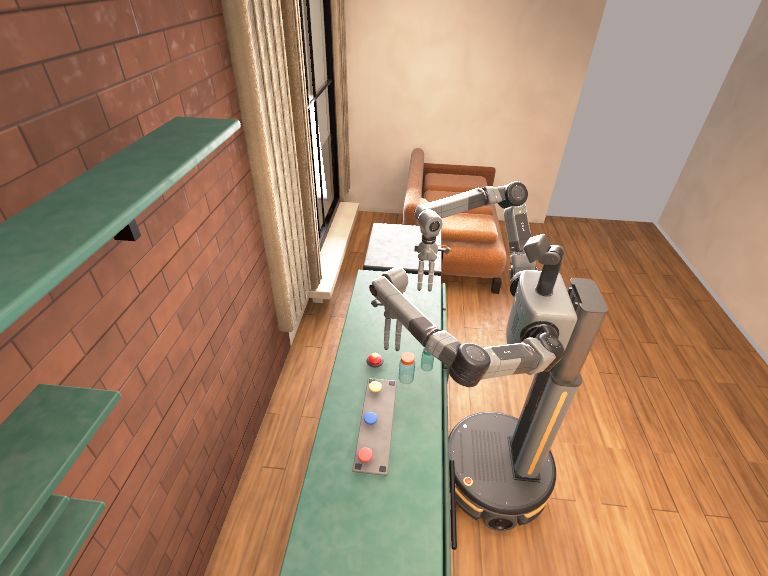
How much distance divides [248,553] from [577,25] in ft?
15.289

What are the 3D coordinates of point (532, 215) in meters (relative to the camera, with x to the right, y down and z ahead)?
(1.708, -0.834, 4.915)

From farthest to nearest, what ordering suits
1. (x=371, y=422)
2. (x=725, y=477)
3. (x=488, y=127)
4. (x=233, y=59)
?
(x=488, y=127), (x=725, y=477), (x=233, y=59), (x=371, y=422)

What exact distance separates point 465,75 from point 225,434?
3.736m

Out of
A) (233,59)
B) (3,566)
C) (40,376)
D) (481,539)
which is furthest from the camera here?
(481,539)

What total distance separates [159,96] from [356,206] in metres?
3.137

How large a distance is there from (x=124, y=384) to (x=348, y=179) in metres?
3.624

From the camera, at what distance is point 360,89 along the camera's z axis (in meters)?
4.273

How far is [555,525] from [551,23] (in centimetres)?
394.8

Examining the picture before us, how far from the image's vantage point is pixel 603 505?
2402 mm

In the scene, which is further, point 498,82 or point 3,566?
point 498,82

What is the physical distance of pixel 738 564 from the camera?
218.0cm

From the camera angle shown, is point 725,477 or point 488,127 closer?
point 725,477

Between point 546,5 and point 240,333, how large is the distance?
373.7 centimetres

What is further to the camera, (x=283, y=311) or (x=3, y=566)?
(x=283, y=311)

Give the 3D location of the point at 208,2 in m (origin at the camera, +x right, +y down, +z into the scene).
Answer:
(-0.706, -1.148, 1.719)

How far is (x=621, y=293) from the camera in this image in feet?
12.929

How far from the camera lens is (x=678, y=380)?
3.133 meters

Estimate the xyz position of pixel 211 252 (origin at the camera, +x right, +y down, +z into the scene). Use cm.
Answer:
(-77.1, -15.9, 191.0)

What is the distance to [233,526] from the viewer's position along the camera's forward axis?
2273 mm

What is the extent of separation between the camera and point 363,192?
4.954 meters

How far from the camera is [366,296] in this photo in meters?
2.369

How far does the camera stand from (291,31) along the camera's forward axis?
7.557 ft
